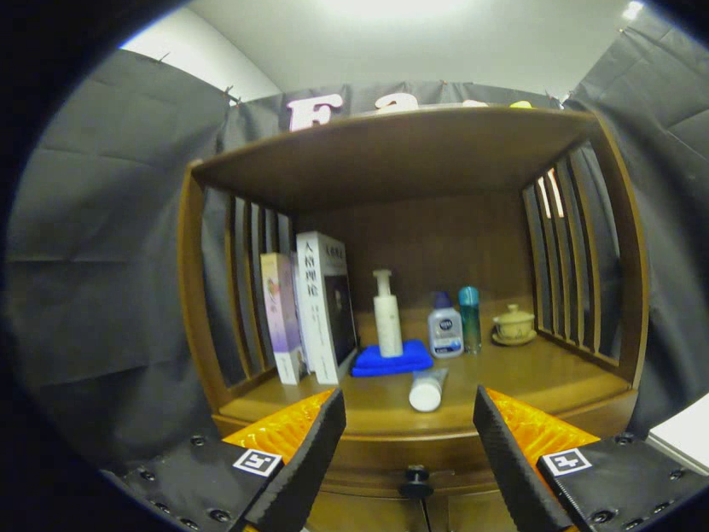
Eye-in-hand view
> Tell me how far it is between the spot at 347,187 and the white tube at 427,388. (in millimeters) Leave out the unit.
392
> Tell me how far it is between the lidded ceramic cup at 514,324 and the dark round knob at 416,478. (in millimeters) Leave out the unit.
349
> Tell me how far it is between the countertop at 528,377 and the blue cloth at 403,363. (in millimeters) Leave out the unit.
198
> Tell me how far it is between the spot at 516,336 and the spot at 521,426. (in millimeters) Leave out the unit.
420
